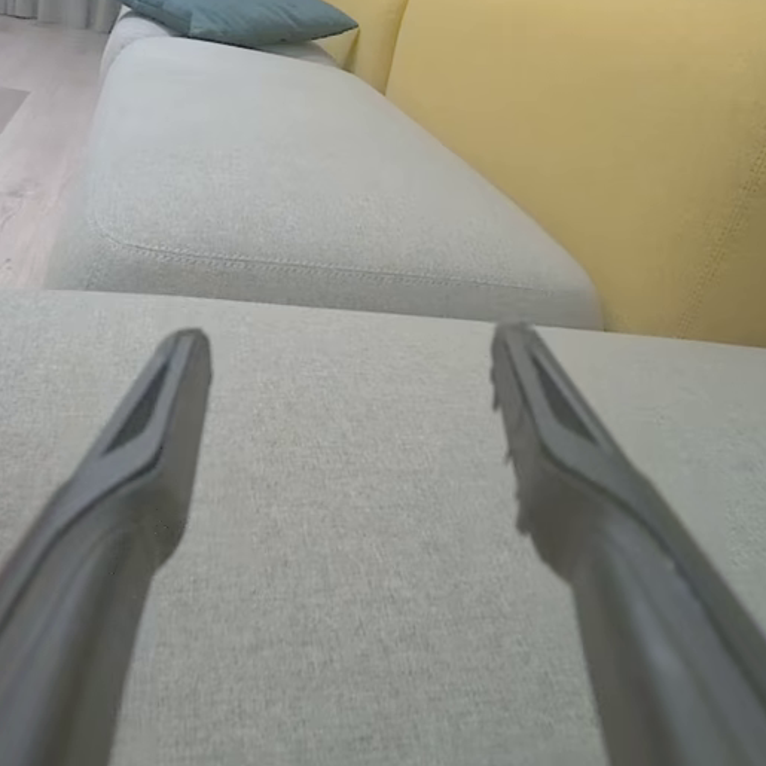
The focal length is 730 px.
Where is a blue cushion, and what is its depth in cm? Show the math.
Location: (229, 6)
Edges: (117, 0), (343, 12)
Size in the image = √((343 − 117)² + (12 − 0)²) = 226 px
True size ≈ 54.4 cm
Distance from the camera = focal length × true size / size in the image = 730 × 54.4 / 226 = 175.7 cm
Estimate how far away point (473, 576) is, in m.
0.292
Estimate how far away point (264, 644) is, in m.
0.247
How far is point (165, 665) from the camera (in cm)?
23.3
